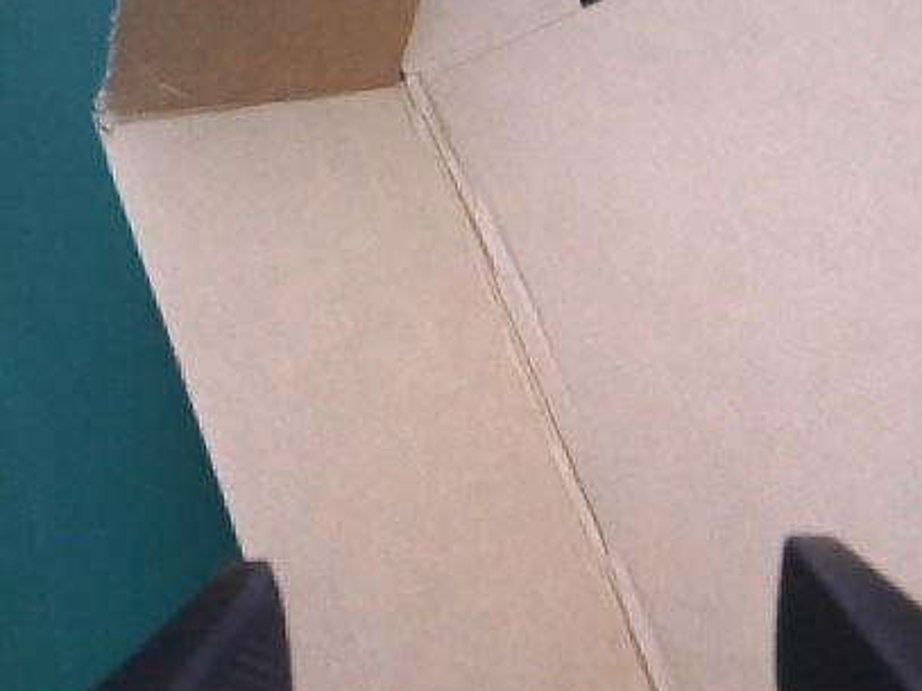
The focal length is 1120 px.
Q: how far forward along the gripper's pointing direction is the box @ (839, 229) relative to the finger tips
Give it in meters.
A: 0.222 meters
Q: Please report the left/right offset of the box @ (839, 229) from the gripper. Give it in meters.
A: 0.096 meters to the right
